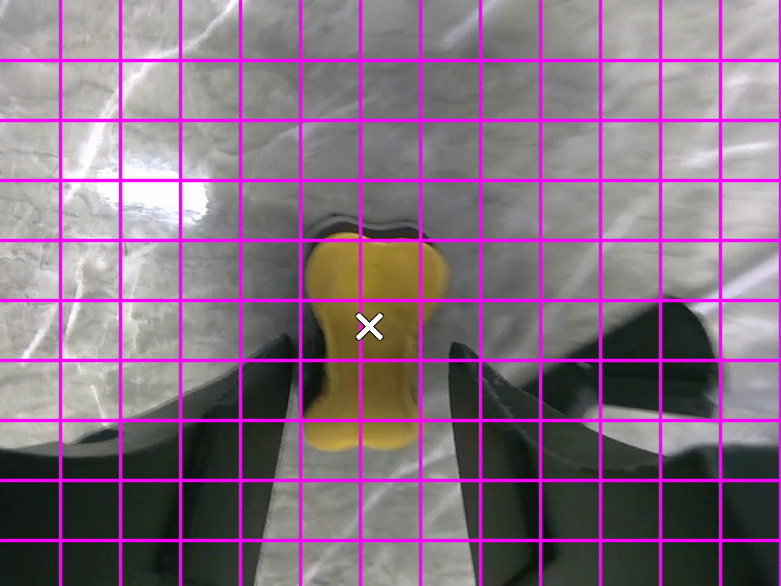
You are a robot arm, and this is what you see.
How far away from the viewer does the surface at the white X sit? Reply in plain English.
Approximately 13.0 centimetres.
